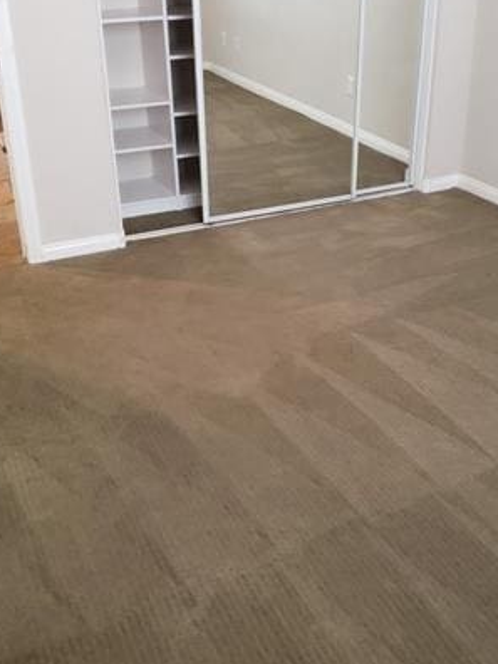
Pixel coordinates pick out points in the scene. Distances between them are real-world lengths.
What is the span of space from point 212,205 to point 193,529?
2246 millimetres

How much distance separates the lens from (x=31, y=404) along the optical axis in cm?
253

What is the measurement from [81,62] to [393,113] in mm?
1930

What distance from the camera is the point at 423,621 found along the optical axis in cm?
174

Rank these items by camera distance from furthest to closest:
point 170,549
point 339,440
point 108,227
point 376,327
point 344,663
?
point 108,227, point 376,327, point 339,440, point 170,549, point 344,663

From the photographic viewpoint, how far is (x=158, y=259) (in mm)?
3534

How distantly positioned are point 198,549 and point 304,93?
293 centimetres

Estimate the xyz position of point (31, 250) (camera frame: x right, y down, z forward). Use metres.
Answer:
(-1.03, -0.39, 3.47)

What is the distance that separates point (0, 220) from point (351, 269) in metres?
1.98

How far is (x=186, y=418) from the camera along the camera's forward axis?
7.99 ft

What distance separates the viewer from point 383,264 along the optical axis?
345cm

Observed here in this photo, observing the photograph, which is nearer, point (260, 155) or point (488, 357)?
point (488, 357)

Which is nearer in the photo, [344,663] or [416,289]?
[344,663]

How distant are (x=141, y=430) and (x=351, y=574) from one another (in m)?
0.85

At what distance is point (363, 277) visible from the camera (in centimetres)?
332

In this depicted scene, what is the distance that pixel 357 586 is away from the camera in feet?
6.02

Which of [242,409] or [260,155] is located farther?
[260,155]

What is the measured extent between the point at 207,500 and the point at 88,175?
1904 millimetres

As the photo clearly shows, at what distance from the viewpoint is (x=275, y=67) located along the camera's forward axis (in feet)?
12.9

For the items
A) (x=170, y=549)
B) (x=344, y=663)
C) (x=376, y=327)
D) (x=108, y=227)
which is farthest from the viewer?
(x=108, y=227)

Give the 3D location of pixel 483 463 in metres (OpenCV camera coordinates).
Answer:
(0.71, 0.40, 2.20)

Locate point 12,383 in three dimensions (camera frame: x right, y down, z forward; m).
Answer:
(-0.83, 0.18, 2.65)

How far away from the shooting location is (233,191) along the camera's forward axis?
401 cm
